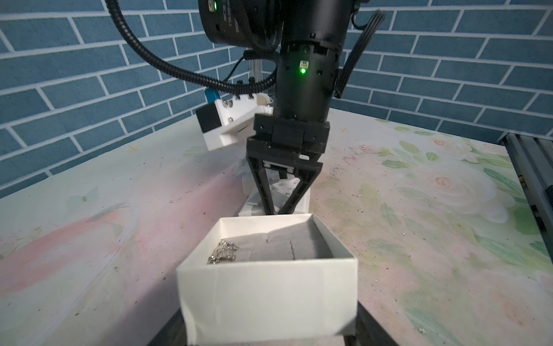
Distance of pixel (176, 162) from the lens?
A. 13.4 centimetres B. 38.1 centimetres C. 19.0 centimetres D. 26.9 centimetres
B
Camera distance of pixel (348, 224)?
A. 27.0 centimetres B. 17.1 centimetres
A
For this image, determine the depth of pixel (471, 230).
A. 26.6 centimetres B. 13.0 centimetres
A
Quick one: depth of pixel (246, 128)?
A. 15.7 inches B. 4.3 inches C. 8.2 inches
C
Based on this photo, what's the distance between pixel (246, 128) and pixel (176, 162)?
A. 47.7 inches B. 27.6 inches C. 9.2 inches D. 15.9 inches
C
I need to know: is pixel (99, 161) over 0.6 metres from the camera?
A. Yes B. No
B
